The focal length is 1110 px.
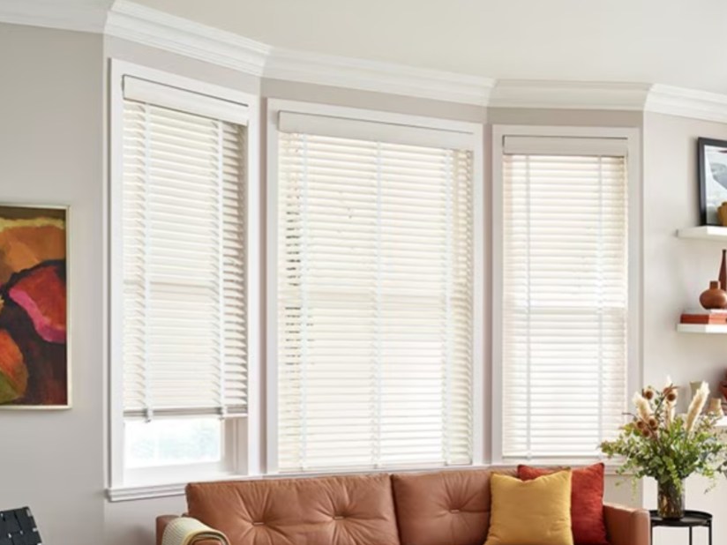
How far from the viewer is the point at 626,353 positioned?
6241mm

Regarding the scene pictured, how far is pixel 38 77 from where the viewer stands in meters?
4.64

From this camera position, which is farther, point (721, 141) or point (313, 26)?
point (721, 141)

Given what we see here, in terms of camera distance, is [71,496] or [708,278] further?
[708,278]

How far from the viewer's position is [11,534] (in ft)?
13.7

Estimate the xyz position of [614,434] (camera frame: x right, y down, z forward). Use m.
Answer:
(1.40, 0.91, 6.22)

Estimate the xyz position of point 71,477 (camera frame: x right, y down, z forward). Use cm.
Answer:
(-121, 85, 459)

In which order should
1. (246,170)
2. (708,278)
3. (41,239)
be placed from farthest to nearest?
(708,278)
(246,170)
(41,239)

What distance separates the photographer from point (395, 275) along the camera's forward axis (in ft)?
19.2

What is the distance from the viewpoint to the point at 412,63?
18.9 ft

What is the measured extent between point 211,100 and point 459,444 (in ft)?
7.49

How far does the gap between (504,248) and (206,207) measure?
182cm

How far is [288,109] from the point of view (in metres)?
5.58

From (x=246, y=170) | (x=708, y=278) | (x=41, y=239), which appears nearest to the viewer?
(x=41, y=239)

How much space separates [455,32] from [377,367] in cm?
175

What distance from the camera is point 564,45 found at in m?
5.42

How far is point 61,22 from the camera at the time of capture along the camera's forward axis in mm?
4676

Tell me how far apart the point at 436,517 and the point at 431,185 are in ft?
5.83

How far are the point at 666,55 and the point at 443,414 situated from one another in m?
2.19

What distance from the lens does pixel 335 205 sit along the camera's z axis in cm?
571

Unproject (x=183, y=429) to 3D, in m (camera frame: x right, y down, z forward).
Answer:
(-0.85, 0.74, 5.21)

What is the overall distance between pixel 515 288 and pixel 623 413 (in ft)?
3.02

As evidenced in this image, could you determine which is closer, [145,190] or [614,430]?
[145,190]
